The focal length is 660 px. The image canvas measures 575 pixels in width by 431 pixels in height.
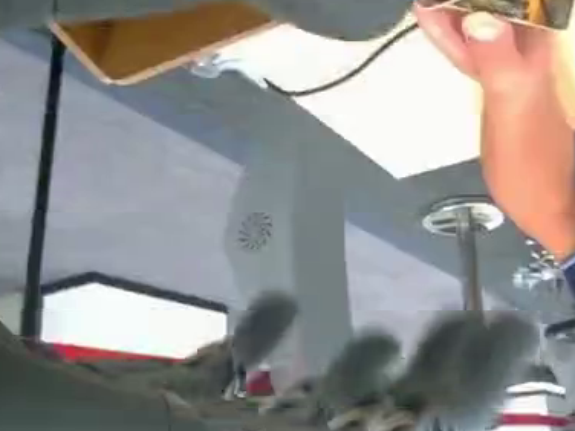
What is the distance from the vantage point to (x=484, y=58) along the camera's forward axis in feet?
1.097

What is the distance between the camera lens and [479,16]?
31.0cm

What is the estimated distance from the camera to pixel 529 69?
34.8cm

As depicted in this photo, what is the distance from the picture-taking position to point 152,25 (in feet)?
0.656

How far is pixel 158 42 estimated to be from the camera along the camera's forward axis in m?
0.197

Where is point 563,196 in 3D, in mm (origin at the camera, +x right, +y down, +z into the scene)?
(197, -14, 452)

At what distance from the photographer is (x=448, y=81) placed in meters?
0.446

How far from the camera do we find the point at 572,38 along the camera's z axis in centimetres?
39.4

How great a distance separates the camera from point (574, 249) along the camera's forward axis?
1.559 ft

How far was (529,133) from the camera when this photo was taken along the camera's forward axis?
15.72 inches
